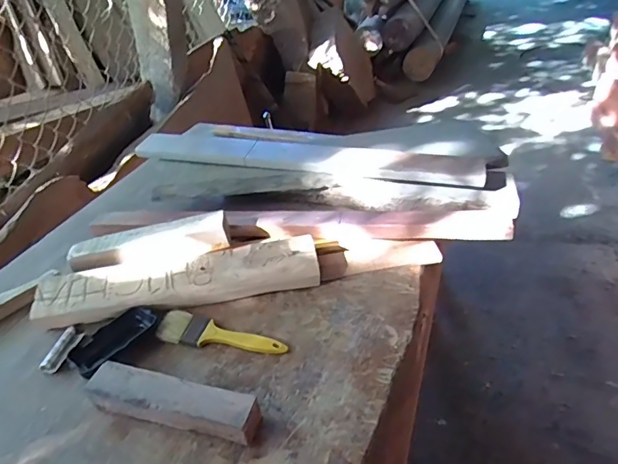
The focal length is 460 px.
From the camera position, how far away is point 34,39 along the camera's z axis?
2.284m

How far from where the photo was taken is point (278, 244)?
68.7 centimetres

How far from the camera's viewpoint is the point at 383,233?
715 millimetres

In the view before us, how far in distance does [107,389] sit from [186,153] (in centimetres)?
51.1

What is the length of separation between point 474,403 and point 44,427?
1076mm

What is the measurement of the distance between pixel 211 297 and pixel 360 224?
250mm

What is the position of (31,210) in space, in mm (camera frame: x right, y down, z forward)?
(-604, -46, 1003)

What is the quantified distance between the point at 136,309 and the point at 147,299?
0.022 m

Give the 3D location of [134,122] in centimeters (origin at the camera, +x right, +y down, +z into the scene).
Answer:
(-52.4, -33.0, 138.3)

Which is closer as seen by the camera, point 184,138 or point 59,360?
point 59,360

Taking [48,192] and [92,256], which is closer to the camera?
[92,256]

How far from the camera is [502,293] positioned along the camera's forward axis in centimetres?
153.3

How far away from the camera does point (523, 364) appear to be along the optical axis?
1330 millimetres

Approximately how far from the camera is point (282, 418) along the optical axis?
0.516m

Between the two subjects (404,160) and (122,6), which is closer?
(404,160)

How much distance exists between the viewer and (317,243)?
0.729m

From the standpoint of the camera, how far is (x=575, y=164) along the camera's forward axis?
2053 millimetres

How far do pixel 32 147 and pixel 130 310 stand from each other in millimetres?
738

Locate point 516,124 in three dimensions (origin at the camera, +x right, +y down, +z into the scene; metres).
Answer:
(1.086, -0.563, 2.408)

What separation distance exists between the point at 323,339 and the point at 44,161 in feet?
3.118

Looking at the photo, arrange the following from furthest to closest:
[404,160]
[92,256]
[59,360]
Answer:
[404,160] → [92,256] → [59,360]

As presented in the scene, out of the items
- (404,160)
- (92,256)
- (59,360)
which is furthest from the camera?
(404,160)

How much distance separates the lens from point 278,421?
20.20 inches
